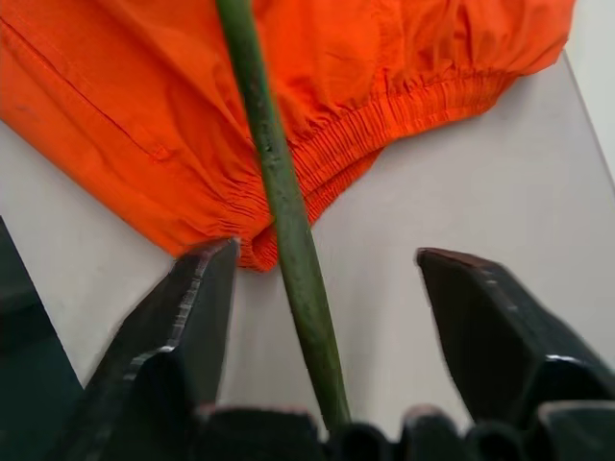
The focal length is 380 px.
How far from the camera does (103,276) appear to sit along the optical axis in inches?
7.18

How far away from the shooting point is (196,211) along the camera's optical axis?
17.5 centimetres

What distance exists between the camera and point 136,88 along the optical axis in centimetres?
17.7

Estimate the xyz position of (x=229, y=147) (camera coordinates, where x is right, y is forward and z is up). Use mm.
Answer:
(-35, 173, 38)

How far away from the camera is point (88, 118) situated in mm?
170

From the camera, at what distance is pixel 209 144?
176mm

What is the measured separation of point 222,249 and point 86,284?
0.131 m

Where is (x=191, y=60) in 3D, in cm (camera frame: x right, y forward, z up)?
(-5.0, 16.5, 7.5)

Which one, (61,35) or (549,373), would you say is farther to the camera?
(61,35)

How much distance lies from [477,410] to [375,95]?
6.77 inches

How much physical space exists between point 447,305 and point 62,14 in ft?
0.677

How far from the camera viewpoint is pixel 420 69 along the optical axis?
0.215 m

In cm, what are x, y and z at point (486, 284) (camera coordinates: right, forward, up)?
(3.3, 6.9, -1.0)

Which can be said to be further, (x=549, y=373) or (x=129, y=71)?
(x=129, y=71)

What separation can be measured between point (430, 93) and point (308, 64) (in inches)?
2.91

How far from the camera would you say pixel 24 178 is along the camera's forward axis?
0.577ft

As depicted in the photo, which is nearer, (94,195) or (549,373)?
(549,373)

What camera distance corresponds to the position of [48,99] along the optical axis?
0.170 meters

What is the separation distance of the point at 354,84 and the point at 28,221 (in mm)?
174

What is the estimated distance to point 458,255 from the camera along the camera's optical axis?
8.6cm

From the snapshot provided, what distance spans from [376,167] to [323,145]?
1.63 inches
